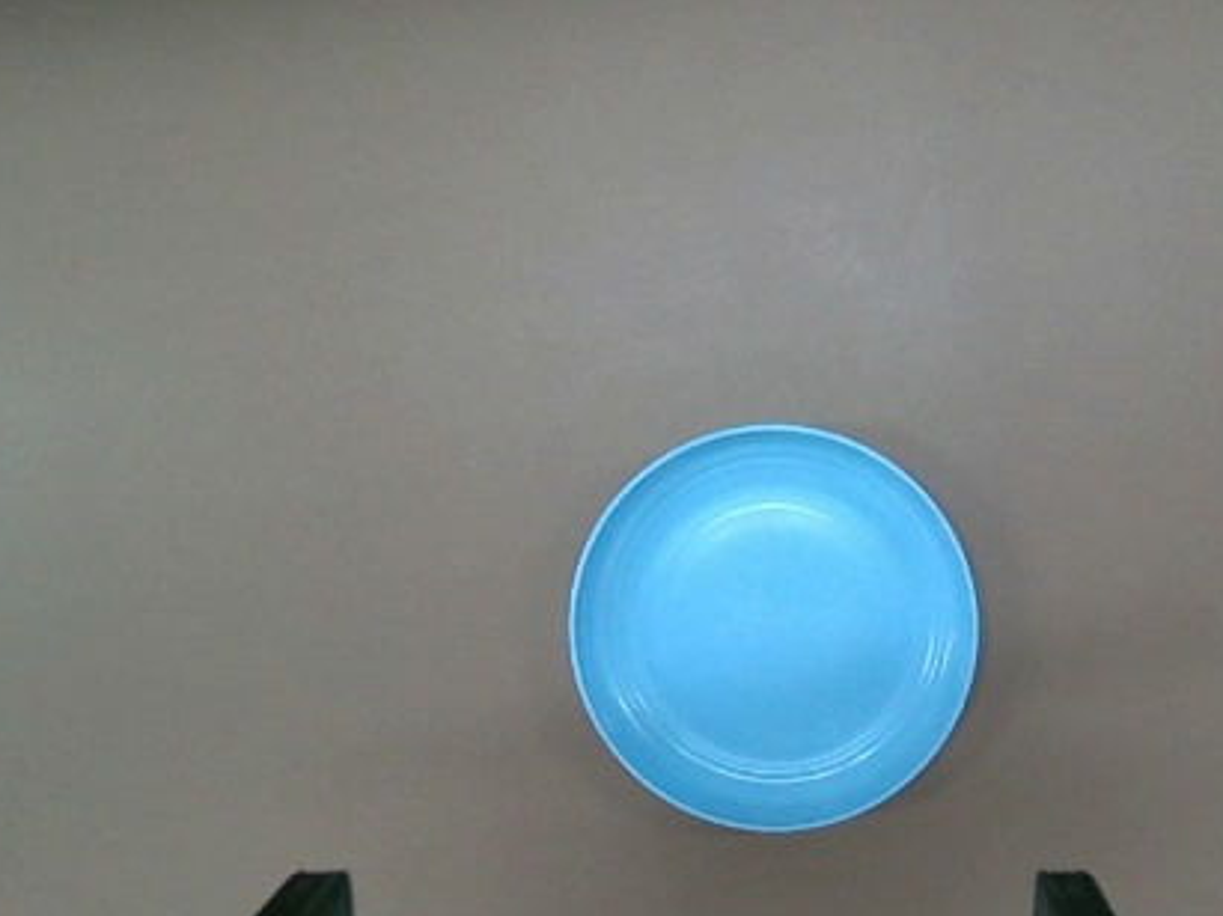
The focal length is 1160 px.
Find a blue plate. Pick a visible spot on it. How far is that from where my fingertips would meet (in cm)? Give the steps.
Where the fingertips would meet: at (698, 895), depth ~ 16.4 cm
Blue plate: at (772, 602), depth ~ 57.2 cm
Ahead = object depth - fingertip depth = 57.2 - 16.4 = 40.8 cm
Right of the fingertips ~ 1.1 cm
Down from the fingertips ~ 0.9 cm
Straight-line distance = sqrt(ahead**2 + right**2 + down**2) = sqrt(40.8**2 + 1.1**2 + 0.9**2) = 40.8 cm
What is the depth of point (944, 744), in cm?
57.6
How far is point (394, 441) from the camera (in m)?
0.586
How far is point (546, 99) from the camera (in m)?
0.579
